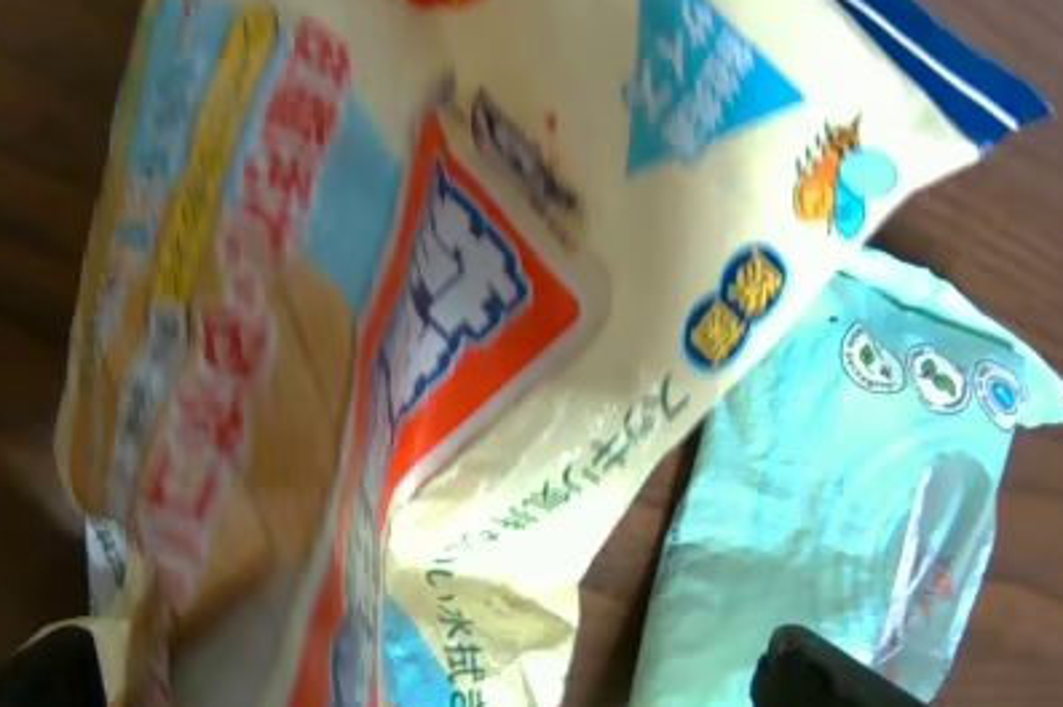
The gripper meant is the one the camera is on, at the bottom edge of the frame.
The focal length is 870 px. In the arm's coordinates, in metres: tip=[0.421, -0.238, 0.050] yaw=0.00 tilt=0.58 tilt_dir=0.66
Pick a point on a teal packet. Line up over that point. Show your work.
Teal packet: pixel (828, 539)
Where the gripper would land: (407, 676)
Error right in the picture ≈ 0.096 m
Error up in the picture ≈ -0.003 m
Picture right, in the arm's axes = (cos(yaw), sin(yaw)) = (cos(0.00), sin(0.00)) = (1.000, 0.000)
Picture up, in the arm's axes = (-sin(yaw), cos(yaw)) = (0.000, 1.000)
Move = error right · picture right + error up · picture up = 0.096 · (1.000, 0.000) + (-0.003) · (0.000, 1.000) = (0.096, -0.003) m
Goal = tip + move = (0.421, -0.238) + (0.096, -0.003) = (0.517, -0.241) m
Length of the move = √(0.096² + (-0.003)²) = 0.096 m
Lined up to begin with (within 0.02 m)? 0.096 ≥ 0.02, so no
